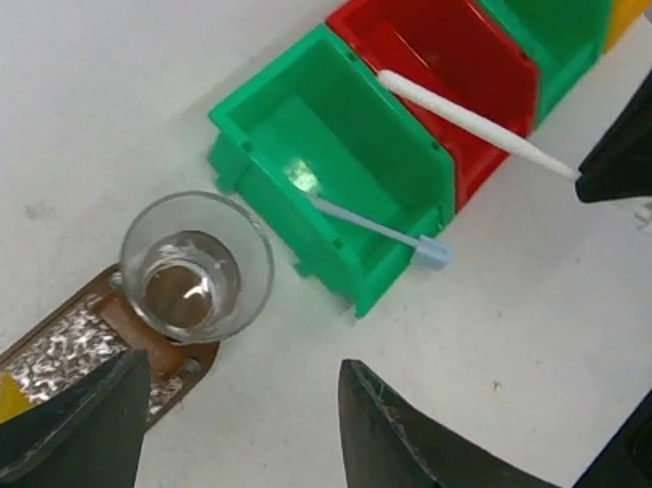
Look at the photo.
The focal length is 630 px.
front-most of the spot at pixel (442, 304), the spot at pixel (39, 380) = spot at pixel (39, 380)
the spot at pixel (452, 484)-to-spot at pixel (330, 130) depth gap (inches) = 18.2
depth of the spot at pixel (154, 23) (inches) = 20.2
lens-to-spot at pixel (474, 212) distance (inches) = 22.5
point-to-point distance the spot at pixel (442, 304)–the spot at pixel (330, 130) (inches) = 6.8
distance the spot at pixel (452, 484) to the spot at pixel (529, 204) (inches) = 21.6
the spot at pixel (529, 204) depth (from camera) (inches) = 23.4
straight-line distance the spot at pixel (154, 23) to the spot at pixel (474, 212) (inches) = 12.4
